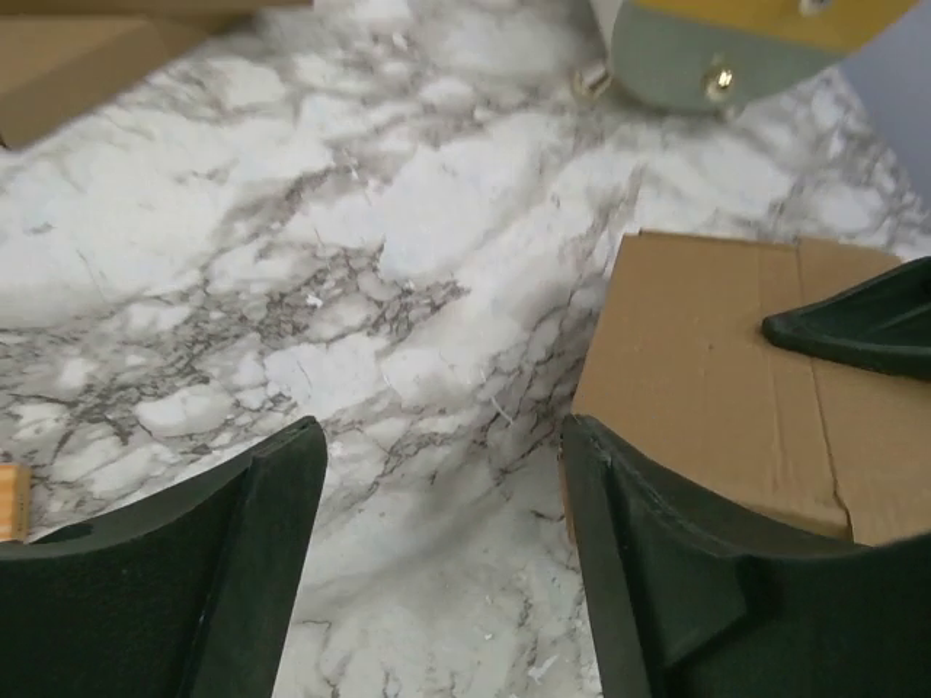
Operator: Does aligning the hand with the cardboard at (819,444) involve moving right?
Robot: Yes.
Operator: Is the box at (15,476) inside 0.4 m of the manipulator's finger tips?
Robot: Yes.
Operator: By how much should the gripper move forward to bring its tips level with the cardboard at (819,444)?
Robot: 23 mm.
